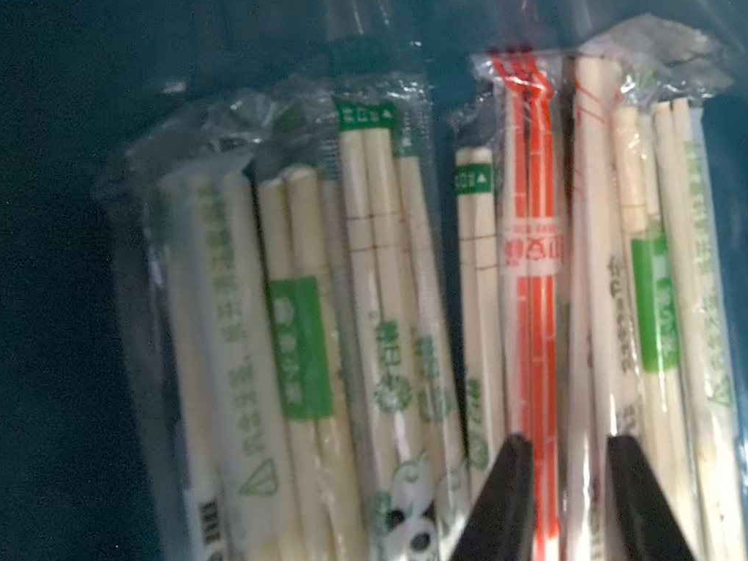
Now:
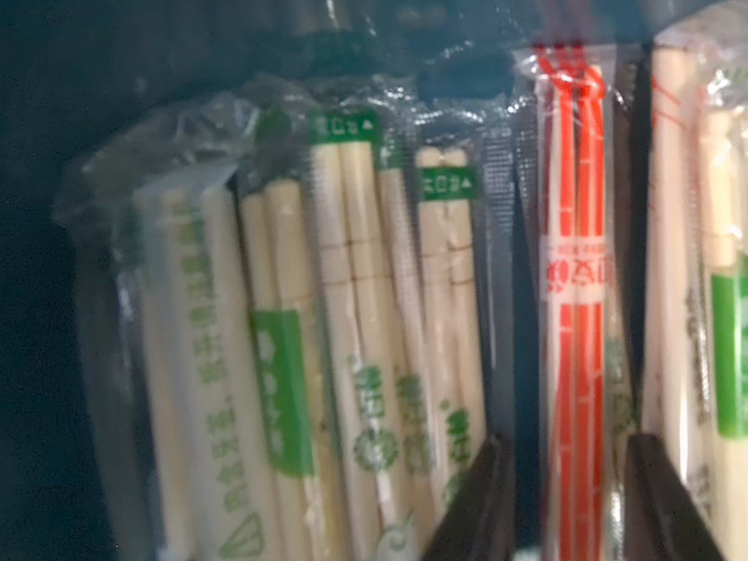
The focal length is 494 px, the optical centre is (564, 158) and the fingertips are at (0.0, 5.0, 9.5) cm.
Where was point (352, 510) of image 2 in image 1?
[372, 445]
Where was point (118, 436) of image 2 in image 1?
[150, 389]
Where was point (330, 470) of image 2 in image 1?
[347, 412]
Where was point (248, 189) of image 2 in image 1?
[265, 174]
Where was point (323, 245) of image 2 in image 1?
[348, 217]
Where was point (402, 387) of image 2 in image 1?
[417, 343]
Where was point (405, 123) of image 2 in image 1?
[419, 113]
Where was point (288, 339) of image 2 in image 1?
[302, 303]
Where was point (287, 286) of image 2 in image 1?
[304, 257]
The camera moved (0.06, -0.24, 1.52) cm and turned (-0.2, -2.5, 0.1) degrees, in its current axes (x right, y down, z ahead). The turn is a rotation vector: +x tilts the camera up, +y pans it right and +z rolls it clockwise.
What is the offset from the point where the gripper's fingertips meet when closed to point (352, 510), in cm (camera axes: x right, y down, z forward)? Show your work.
Match in image 1: (372, 445)
Lens distortion: small
With the camera's turn undone = (372, 445) rotated by (0.2, 2.5, -0.1) degrees = (397, 439)
Disparity in y = 439 - 510 = -71 px
Pixels from centre = 439 - 158 = 281 px
Depth = (focal length * move down - pixels from centre * move ahead) / disparity = (494 * (-0.24) - 281 * 1.52) / (-71) = (-118.56 - 427.12) / (-71) = -545.68 / (-71) = 7.7 cm
Right of the camera ~ -3.3 cm
Down from the camera ~ 5.1 cm
From the fingertips = (right, down, depth) - fingertips = (-3.3, 5.1, 7.7) - (0.0, 5.0, 9.5) = (-3.3, 0.1, -1.8) cm
If I closed now, would that point be between the fingertips? maybe
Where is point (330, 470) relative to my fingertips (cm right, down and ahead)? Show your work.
Match in image 1: (347, 412)
Lens distortion: small
With the camera's turn undone = (347, 412) rotated by (0.2, 2.5, -0.1) degrees = (373, 406)
Disparity in y = 406 - 470 = -64 px
Pixels from centre = 406 - 158 = 248 px
Depth = (focal length * move down - pixels from centre * move ahead) / disparity = (494 * (-0.24) - 248 * 1.52) / (-64) = (-118.56 - 376.96) / (-64) = -495.52 / (-64) = 7.7 cm
Right of the camera ~ -3.7 cm
Down from the camera ~ 4.6 cm
From the fingertips = (right, down, depth) - fingertips = (-3.7, 4.6, 7.7) - (0.0, 5.0, 9.5) = (-3.7, -0.4, -1.8) cm
If I closed now, would that point be between the fingertips? maybe
